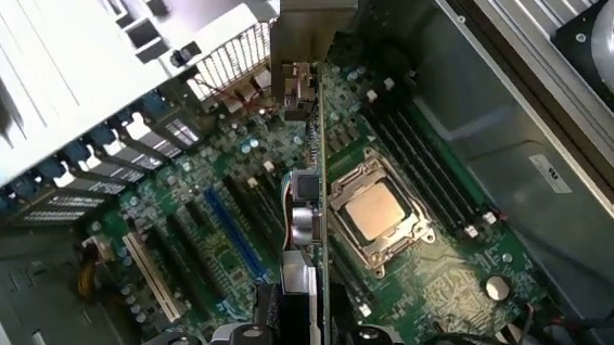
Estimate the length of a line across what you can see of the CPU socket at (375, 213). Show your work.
True size ≈ 8.3 cm
Edges: (345, 175), (403, 249)
Size in the image = √((403 − 345)² + (249 − 175)²) = 94 px
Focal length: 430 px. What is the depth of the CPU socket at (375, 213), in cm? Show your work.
Distance = focal length × true size / size in the image = 430 × 8.3 / 94 = 38.0 cm
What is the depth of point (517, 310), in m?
0.369
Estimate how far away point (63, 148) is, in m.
0.259
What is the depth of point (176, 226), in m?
0.385
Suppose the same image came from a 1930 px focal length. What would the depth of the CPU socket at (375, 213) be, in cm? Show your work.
Distance = focal length × true size / size in the image = 1930 × 8.3 / 94 = 170.4 cm
